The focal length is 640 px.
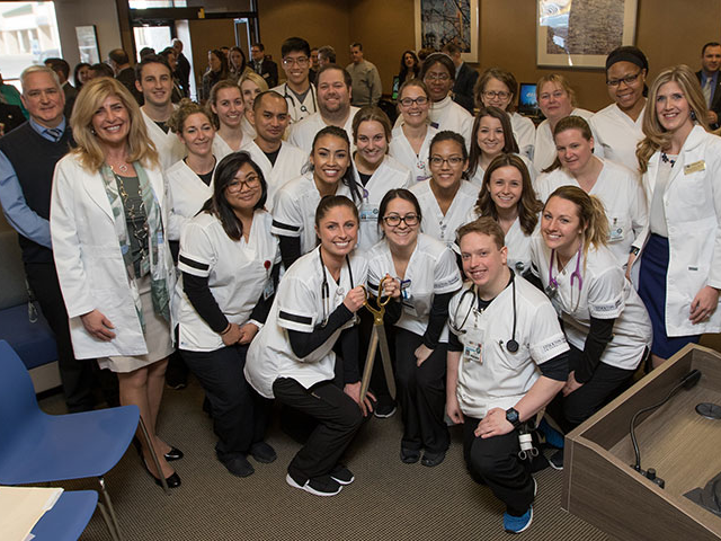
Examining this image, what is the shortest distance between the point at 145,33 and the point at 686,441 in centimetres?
1083

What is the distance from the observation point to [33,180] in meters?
2.91

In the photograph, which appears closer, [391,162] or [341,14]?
[391,162]

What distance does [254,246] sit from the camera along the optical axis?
2.86 metres

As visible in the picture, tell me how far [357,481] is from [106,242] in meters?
1.52

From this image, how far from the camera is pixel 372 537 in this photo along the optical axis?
2.61m

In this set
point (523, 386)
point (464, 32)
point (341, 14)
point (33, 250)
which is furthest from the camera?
point (341, 14)

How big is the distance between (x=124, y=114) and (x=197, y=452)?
5.45ft

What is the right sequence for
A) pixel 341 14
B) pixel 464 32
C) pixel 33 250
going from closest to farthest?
1. pixel 33 250
2. pixel 464 32
3. pixel 341 14

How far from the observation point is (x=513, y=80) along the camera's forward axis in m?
3.92

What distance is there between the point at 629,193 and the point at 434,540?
1.74 m

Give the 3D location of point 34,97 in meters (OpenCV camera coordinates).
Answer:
(-1.45, -0.77, 2.87)

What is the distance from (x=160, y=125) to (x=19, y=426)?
196 cm

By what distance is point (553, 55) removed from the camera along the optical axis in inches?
309

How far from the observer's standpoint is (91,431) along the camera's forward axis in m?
2.55

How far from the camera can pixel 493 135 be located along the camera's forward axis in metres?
3.29

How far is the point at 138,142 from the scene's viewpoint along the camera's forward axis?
8.81ft

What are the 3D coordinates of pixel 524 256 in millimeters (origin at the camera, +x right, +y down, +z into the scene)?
(752, -65, 2948)

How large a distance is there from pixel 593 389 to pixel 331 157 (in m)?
1.56

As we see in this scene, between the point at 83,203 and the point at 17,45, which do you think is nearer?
the point at 83,203

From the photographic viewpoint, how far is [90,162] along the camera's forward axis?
101 inches

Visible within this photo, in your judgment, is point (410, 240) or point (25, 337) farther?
point (25, 337)

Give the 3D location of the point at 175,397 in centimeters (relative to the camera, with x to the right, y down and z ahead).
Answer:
(-107, 73, 373)
